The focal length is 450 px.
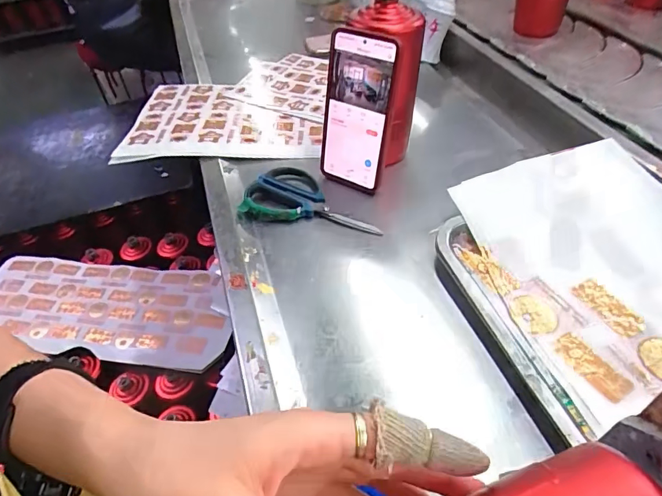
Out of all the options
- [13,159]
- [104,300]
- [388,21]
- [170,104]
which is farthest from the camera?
[13,159]

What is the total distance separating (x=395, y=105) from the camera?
485 millimetres

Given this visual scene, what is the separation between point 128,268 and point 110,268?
4.3 centimetres

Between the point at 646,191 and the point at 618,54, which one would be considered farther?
the point at 618,54

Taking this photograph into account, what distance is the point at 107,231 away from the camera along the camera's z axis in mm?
1171

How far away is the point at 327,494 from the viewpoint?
23.4 cm

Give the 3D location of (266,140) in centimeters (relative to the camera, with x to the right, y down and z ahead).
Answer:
(-8.9, -14.9, 61.7)

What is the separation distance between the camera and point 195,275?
3.217 ft

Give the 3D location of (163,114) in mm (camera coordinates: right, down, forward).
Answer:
(-245, -195, 653)

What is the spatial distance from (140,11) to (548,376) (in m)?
1.540

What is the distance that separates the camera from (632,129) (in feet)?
1.819

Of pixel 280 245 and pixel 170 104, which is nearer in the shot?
pixel 280 245

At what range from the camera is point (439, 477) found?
0.216 metres

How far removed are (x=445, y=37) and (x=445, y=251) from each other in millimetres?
564

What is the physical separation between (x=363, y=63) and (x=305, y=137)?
0.178 m

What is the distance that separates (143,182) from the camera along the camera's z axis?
49.32 inches

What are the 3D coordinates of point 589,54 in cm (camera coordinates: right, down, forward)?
(42.8, -32.1, 73.8)

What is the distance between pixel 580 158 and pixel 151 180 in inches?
42.24

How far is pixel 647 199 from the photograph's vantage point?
1.557 feet

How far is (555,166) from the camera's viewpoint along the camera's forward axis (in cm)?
50.9

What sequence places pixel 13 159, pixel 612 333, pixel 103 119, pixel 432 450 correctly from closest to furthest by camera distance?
pixel 432 450
pixel 612 333
pixel 13 159
pixel 103 119

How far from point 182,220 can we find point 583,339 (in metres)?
1.003
